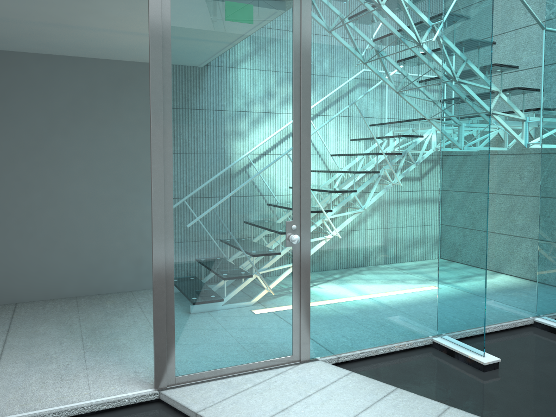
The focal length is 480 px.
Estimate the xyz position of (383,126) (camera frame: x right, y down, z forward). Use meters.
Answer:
(0.63, -0.39, 2.87)

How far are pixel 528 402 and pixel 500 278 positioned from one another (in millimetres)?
1104

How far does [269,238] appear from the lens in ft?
8.53

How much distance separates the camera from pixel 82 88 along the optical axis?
399cm

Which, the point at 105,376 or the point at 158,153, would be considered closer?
the point at 158,153

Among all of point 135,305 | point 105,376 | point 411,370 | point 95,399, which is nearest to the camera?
point 95,399

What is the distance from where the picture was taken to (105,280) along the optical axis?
13.6 ft

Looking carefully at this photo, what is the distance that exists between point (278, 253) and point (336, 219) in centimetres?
40

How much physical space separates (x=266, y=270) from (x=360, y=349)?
2.67ft

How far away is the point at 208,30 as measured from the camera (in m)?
2.40

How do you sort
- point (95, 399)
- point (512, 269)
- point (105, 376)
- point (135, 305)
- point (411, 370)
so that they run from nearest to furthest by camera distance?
1. point (95, 399)
2. point (105, 376)
3. point (411, 370)
4. point (512, 269)
5. point (135, 305)

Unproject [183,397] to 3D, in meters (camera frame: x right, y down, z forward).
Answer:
(-0.45, 0.99, 2.30)

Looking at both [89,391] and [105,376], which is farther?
[105,376]

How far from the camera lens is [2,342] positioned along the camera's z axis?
9.89 ft

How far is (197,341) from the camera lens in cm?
246

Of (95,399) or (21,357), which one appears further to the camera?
(21,357)

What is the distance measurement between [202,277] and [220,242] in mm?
195

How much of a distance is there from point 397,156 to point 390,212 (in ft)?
1.14

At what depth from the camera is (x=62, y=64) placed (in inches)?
154

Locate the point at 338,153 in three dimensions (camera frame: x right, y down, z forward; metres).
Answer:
(0.35, -0.22, 2.75)

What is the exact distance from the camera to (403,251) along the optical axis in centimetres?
298

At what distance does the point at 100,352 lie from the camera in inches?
113

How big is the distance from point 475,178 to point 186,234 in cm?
168
